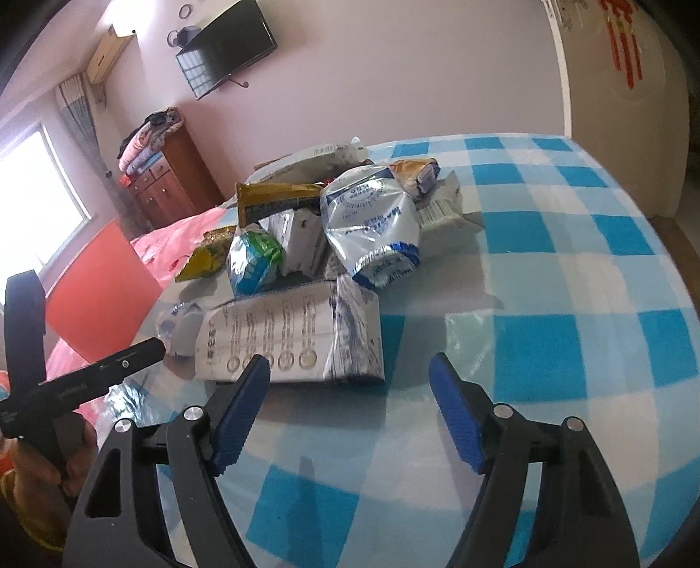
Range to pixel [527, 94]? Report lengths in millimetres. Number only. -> 815
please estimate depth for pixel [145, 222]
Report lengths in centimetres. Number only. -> 214.5
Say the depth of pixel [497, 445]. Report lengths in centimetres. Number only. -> 6.0
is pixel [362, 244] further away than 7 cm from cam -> Yes
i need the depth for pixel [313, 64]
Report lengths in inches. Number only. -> 41.2
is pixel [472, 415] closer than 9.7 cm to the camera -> Yes
